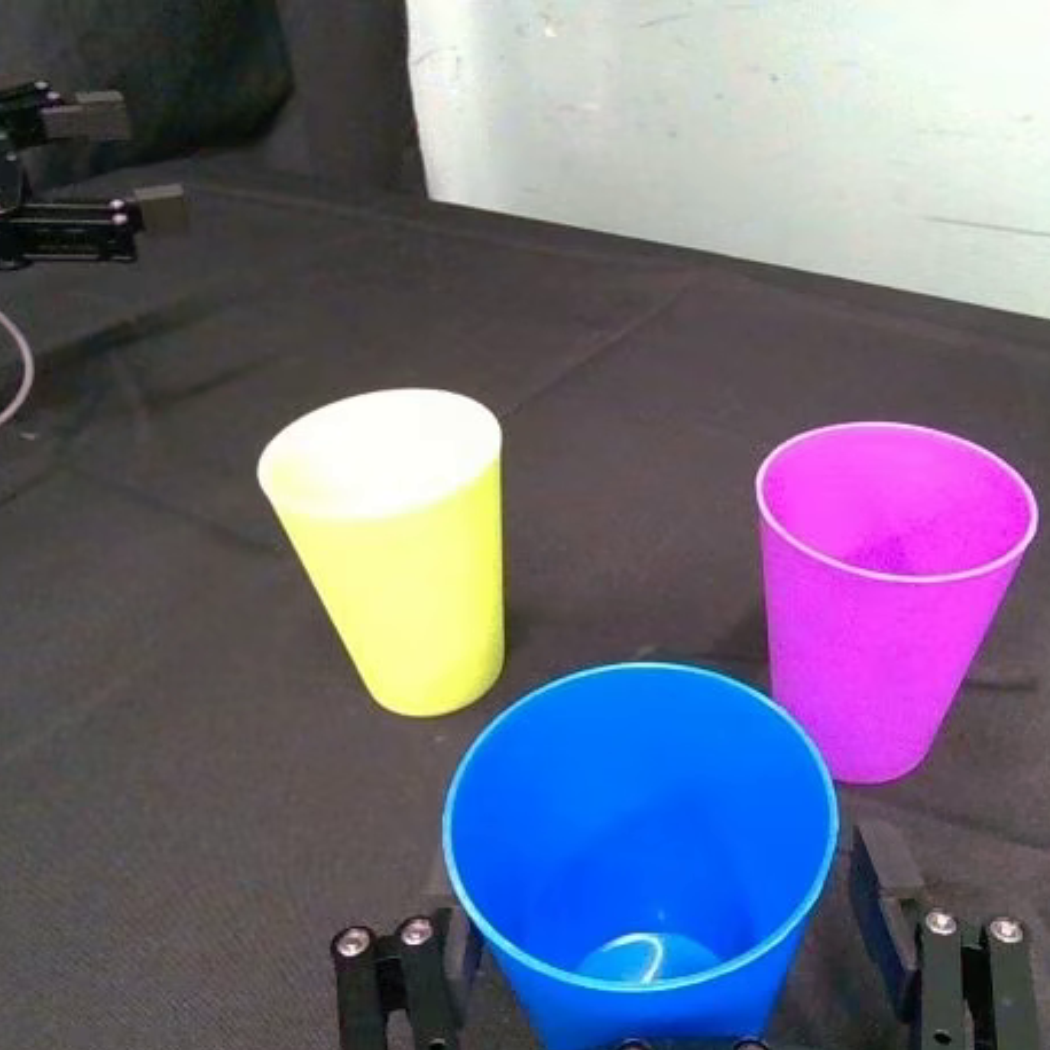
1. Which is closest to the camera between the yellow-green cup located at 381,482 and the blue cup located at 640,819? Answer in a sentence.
Between the yellow-green cup located at 381,482 and the blue cup located at 640,819, the one that comes first in depth is the blue cup.
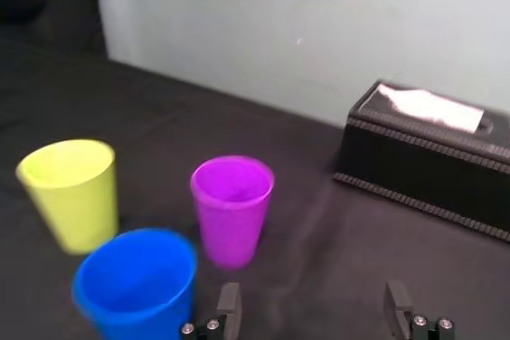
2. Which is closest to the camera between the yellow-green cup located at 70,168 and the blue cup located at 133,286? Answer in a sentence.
Between the yellow-green cup located at 70,168 and the blue cup located at 133,286, the one that comes first in depth is the blue cup.
